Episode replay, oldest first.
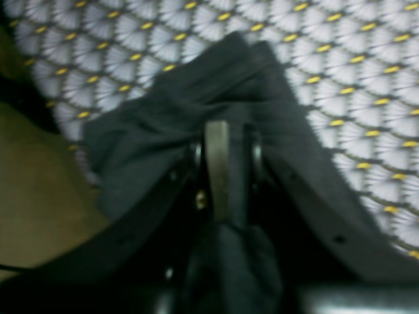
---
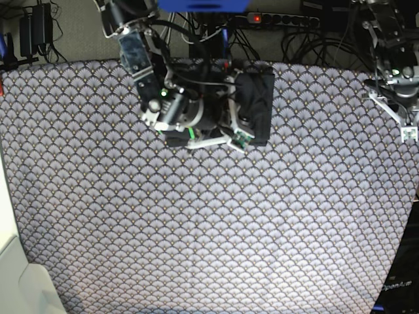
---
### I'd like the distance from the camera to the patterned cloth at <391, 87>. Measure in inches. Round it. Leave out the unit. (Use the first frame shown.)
7

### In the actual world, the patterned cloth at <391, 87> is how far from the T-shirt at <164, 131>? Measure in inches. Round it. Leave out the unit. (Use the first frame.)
7

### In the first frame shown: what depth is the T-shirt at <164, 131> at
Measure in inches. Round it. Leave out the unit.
7

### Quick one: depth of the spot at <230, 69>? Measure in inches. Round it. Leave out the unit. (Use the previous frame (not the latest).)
7

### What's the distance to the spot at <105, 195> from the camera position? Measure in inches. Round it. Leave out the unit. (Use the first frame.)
6

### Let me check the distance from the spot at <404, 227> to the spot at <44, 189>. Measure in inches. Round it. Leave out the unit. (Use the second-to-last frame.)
43

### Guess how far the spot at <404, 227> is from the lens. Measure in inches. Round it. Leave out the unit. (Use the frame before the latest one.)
6

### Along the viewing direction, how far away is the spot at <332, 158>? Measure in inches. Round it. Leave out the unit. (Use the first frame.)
7

